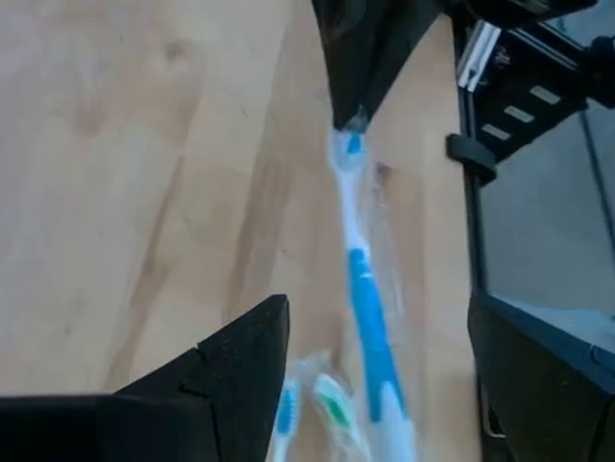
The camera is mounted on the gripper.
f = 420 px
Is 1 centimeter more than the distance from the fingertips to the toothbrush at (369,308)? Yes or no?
no
